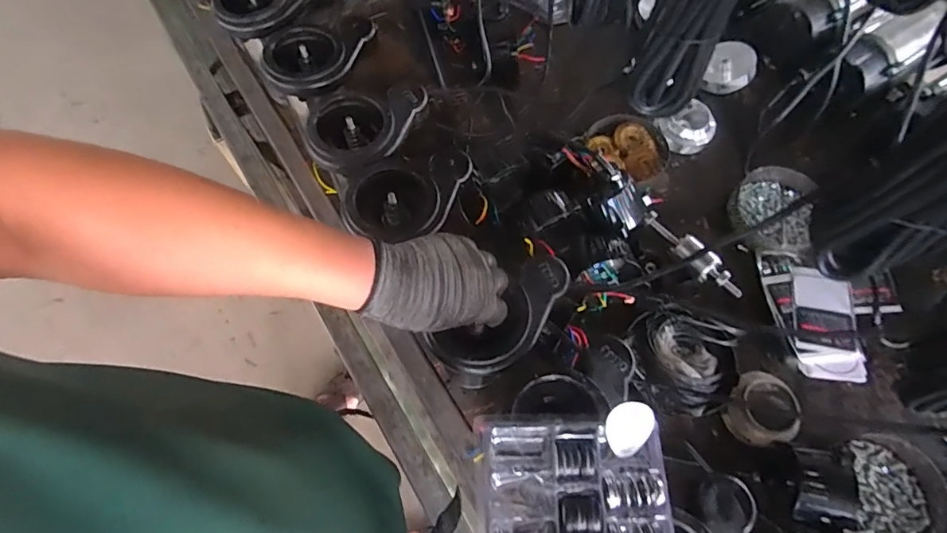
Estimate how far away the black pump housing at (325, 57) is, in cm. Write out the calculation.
Endpoints: (262, 48), (376, 33)
Real span ≈ 16.4 cm
Span in the image = sqrt((376 - 262)^2 + (48 - 33)^2) = 115 px
Focal length ≈ 510 px
Depth = focal length * real span / span in the image = 510 * 16.4 / 115 = 72.7 cm
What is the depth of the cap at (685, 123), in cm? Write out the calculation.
Endpoints: (666, 142), (714, 116)
Real span ≈ 9.1 cm
Span in the image = sqrt((714 - 666)^2 + (142 - 116)^2) = 55 px
Depth = focal length * real span / span in the image = 510 * 9.1 / 55 = 84.4 cm
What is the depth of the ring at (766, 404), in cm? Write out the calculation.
Endpoints: (723, 412), (800, 412)
Real span ≈ 9.9 cm
Span in the image = 800 - 723 = 77 px
Depth = focal length * real span / span in the image = 510 * 9.9 / 77 = 65.6 cm
